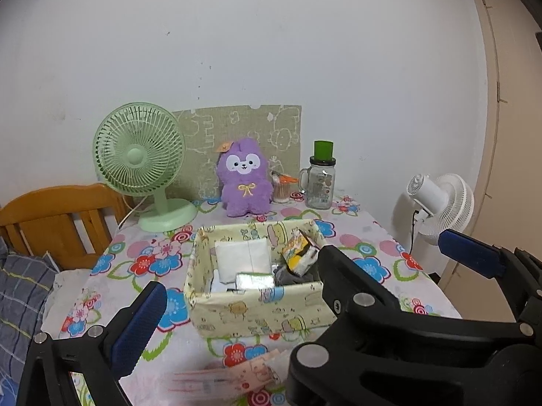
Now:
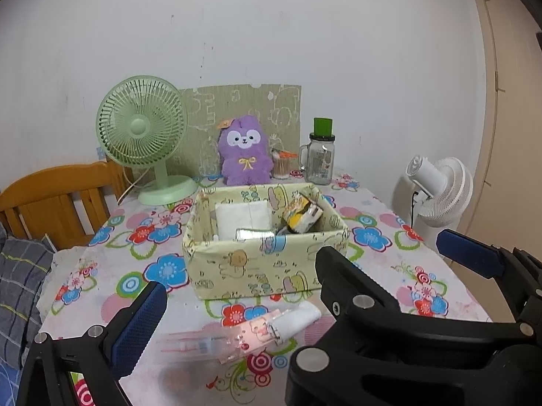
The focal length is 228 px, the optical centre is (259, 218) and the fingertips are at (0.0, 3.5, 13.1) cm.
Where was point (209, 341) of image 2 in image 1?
[212, 383]
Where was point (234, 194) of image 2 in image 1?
[233, 232]
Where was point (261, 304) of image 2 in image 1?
[260, 342]
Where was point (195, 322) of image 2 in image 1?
[198, 362]
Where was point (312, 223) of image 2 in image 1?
[311, 264]
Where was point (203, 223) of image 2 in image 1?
[203, 263]
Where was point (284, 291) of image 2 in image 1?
[283, 331]
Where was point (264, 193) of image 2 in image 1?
[263, 231]
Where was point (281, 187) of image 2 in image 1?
[280, 224]
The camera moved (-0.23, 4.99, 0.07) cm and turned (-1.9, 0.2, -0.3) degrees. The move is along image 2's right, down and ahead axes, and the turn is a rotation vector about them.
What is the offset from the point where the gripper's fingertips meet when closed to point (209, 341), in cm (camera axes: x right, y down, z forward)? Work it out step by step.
Same point in image 1: (212, 383)
Lens distortion: too large to triangulate
Depth ≈ 21.0 cm
Right of the camera ≈ -5.3 cm
Down from the camera ≈ 12.9 cm
Offset = (right, down, depth) - fingertips = (-5.3, 12.9, 21.0) - (0.0, 3.5, 13.1) = (-5.3, 9.4, 7.9) cm
Would closing now pinch that exact spot? no
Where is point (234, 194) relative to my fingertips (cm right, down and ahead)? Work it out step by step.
Same point in image 1: (233, 232)
Lens distortion: small
Corrected for the turn = (233, 232) rotated by (1.9, -0.2, 0.3) degrees = (232, 224)
Parallax in y = 224 - 194 = 30 px
Pixels from centre = 224 - 218 = 6 px
Depth = (focal length × move down - pixels from centre × move ahead) / parallax = (228 × 4.99 - 6 × 0.07) / 30 = (1137.72 - 0.42) / 30 = 1137.3 / 30 = 37.9 cm
Right of the camera = (x - centre x) × depth / focal length = (234 - 259) × 37.9 / 228 = -4.2 cm
Down from the camera = (y - centre y) × depth / focal length = (194 - 218) × 37.9 / 228 = -4.0 cm
Offset = (right, down, depth) - fingertips = (-4.2, -4.0, 37.9) - (0.0, 3.5, 13.1) = (-4.2, -7.5, 24.8) cm
Would closing now pinch that exact spot? no
